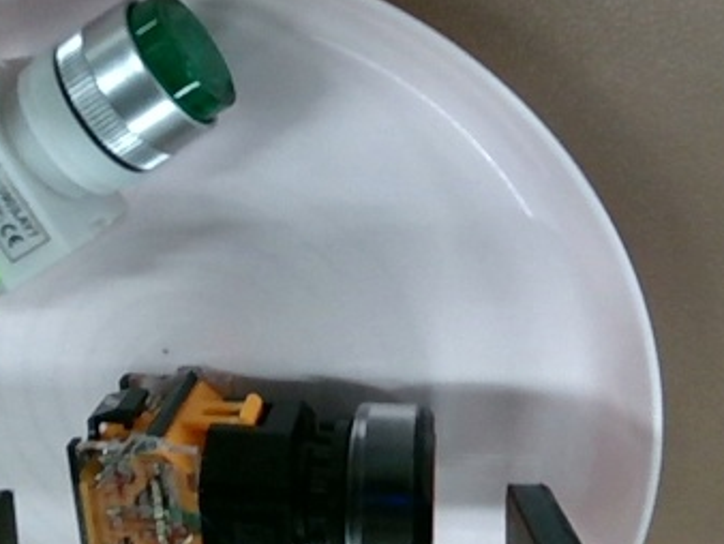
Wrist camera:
measured fingertip distance to the orange switch @ [247, 497] = 1.5 cm
sideways alignment to the green switch @ [35, 165] = left by 3.7 cm
Gripper-view vertical move to the green switch @ [35, 165] = up
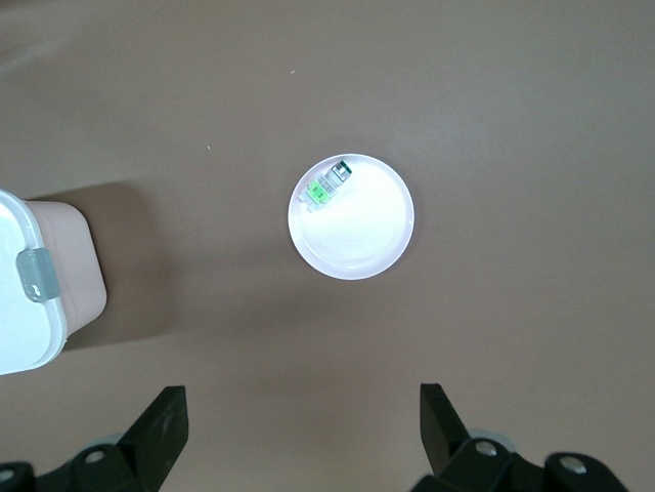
measured fingertip distance to the pink plate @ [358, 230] = 44.6 cm
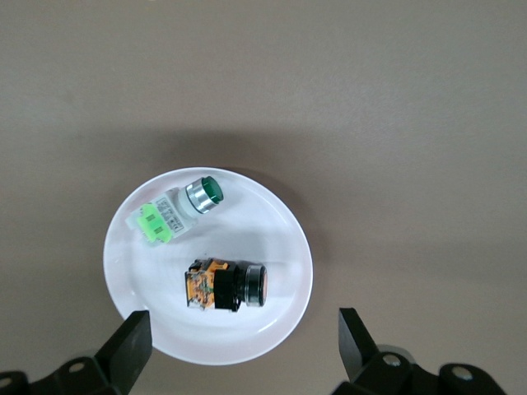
measured fingertip distance to the switch @ [226, 285] = 10.5 cm
